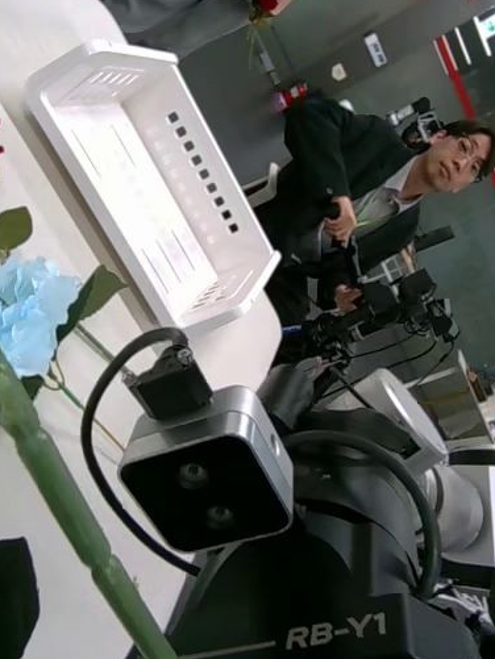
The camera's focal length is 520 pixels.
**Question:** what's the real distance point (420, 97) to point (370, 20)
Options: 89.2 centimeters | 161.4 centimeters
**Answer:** 89.2 centimeters

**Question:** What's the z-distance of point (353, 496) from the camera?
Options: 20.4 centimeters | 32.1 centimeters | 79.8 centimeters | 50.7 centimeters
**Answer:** 20.4 centimeters

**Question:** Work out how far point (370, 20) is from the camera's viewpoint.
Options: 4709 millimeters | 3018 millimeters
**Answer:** 4709 millimeters

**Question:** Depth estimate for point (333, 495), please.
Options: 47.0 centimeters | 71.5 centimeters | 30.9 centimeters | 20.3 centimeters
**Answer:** 20.3 centimeters

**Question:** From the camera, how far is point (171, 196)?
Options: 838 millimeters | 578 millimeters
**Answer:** 838 millimeters

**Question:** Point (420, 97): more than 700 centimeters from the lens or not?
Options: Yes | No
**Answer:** No

